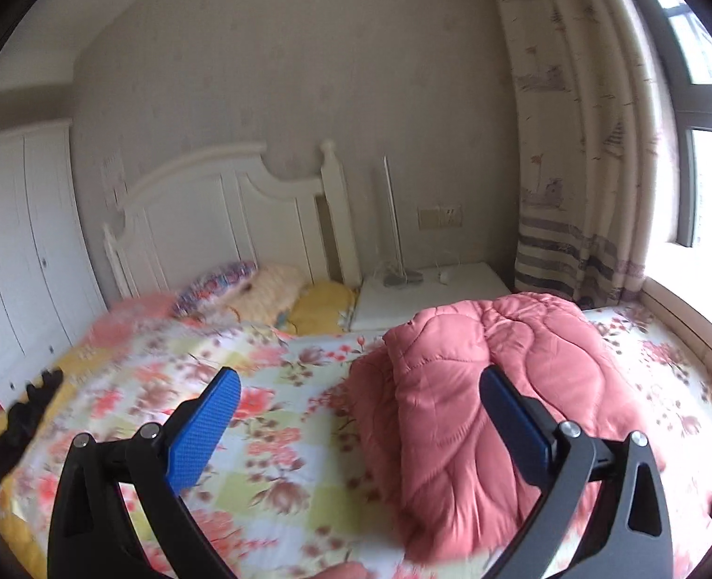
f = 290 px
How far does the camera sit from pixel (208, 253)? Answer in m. 1.281 m.
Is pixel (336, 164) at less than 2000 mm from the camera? Yes.
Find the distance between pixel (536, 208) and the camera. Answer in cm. 76.1 cm.
